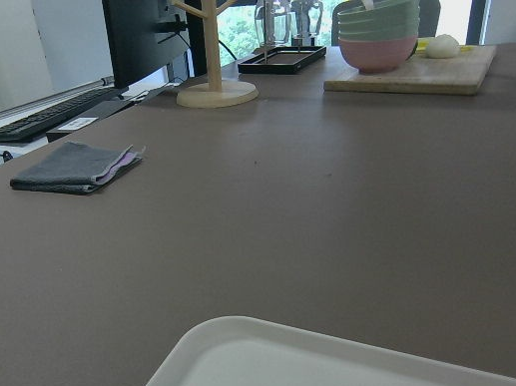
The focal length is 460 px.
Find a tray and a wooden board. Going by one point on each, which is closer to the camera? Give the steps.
Tray: pixel (286, 60), depth ≈ 100.1 cm
Wooden board: pixel (457, 75), depth ≈ 74.4 cm
Compare the depths: 74.4 < 100.1
Answer: wooden board
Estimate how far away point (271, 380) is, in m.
0.26
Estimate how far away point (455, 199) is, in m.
0.42
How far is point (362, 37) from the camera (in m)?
0.77
